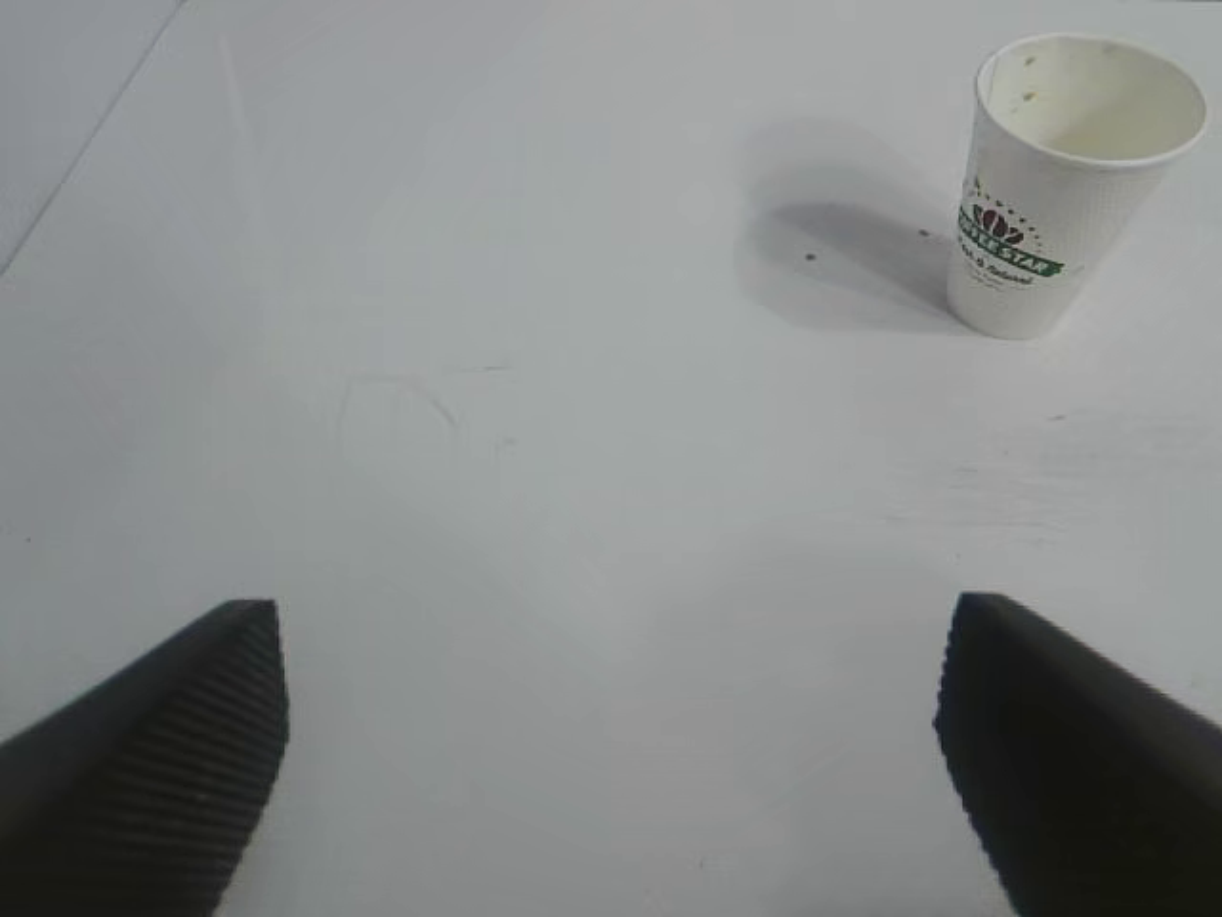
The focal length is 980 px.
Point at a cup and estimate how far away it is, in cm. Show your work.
Position in the image: (1083, 115)
Endpoints: (976, 121), (1118, 230)
Apparent span = √((1118 - 976)² + (230 - 121)²) = 179 px
Actual span ≈ 7.2 cm
Distance = focal length × actual span / apparent span = 980 × 7.2 / 179 = 39.4 cm
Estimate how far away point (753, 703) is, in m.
0.365
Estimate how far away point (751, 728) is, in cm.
36.0
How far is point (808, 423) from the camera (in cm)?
43.8
